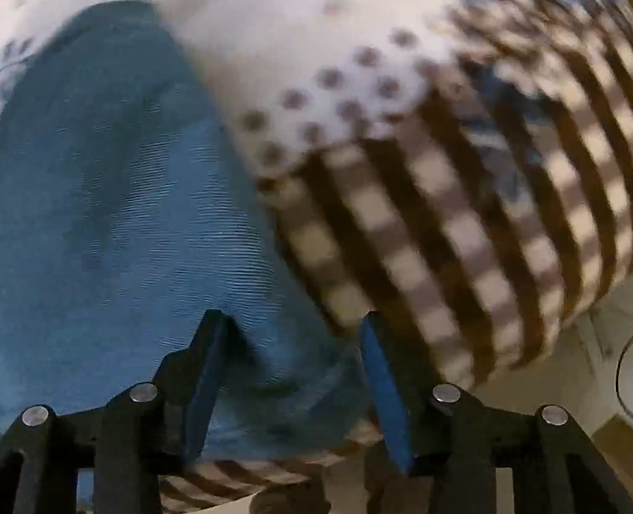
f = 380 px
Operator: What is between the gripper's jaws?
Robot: Part of a piece of blue fabric is between the jaws, though it's not clear whether they have closed on it.
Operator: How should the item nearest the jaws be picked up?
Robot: Pinch a fold of it gently and lift slowly, so the patterned fabric underneath isn't pulled along.
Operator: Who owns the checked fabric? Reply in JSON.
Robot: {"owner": null, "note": "can't tell from the photo"}
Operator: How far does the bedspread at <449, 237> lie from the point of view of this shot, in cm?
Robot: About 12.4 centimetres.
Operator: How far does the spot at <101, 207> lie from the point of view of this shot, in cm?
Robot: About 11.8 centimetres.
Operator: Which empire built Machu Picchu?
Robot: The Inca Empire
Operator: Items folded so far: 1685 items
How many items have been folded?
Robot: So far, 1685 items have been folded.
